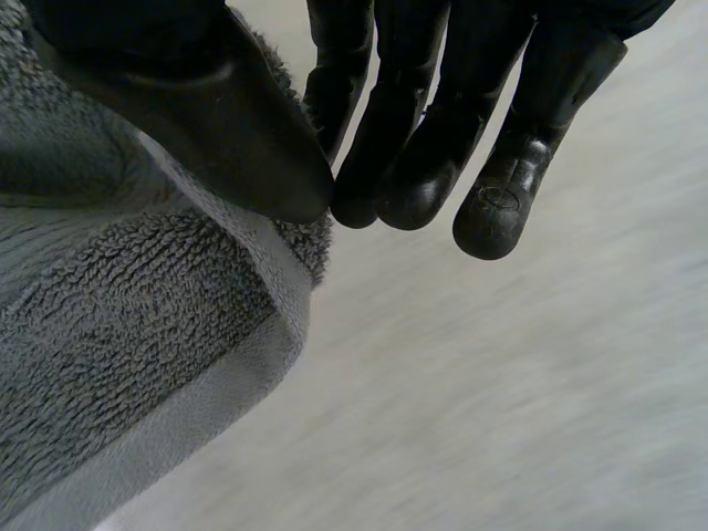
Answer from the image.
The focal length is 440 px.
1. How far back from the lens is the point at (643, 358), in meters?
~0.52 meters
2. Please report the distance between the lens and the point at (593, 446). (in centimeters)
~53 centimeters
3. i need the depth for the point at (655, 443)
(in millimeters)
~526 millimeters
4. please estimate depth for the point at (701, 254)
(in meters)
~0.51 meters
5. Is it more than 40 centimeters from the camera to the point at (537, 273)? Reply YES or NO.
YES
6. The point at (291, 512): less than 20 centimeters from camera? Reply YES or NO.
NO
